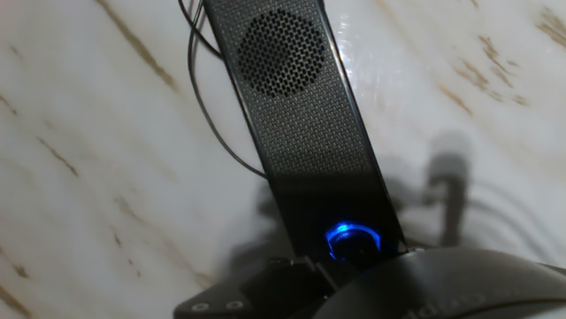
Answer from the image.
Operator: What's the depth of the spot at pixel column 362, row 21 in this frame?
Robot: about 26.1 centimeters
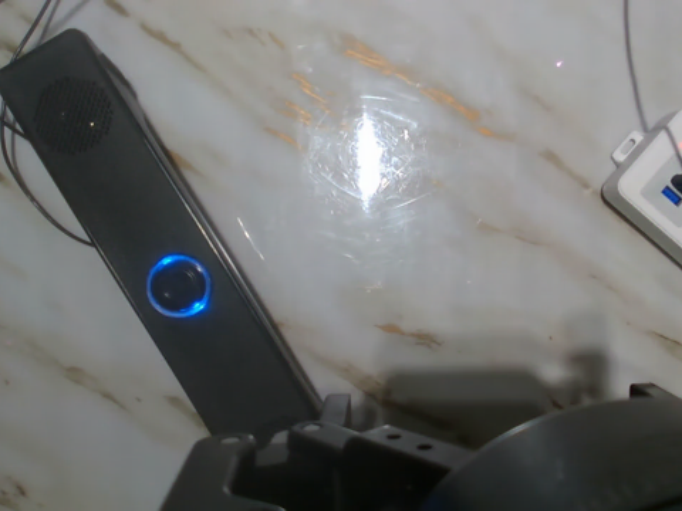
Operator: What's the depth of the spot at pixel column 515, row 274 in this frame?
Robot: about 42.0 centimeters
